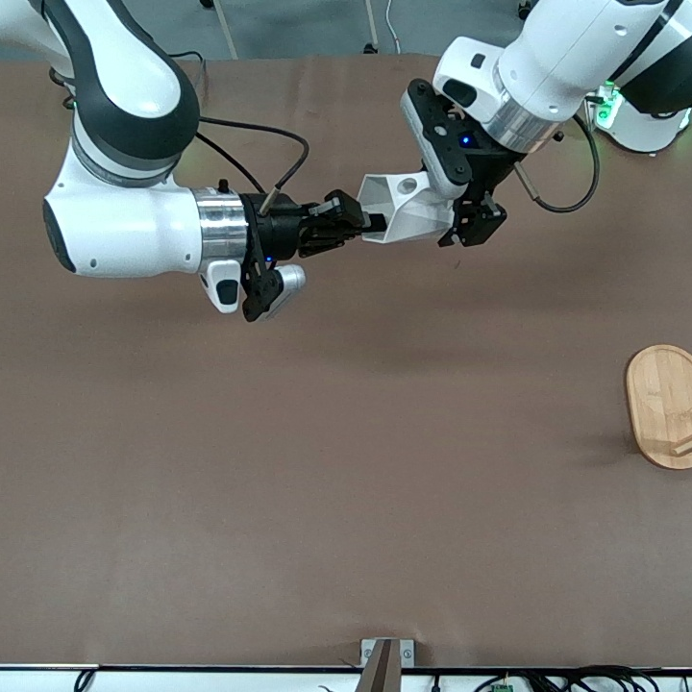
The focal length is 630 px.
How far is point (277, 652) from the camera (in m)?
0.97
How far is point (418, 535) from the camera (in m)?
1.03
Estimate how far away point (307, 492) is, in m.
1.06
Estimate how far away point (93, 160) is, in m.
0.57
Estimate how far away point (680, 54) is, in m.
0.55
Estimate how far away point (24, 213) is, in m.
1.26
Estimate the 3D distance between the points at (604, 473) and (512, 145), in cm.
66.2
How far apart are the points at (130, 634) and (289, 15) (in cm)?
236.4
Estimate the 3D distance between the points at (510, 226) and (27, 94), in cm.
107.4
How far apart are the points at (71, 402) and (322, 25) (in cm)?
199.0
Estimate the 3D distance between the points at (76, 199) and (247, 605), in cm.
69.7
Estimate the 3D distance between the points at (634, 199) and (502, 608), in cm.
81.7
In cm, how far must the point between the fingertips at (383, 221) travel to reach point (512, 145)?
21.4
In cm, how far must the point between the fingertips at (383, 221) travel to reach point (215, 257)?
22.6
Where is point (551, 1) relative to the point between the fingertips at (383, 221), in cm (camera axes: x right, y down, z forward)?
13.4, -12.2, -27.0
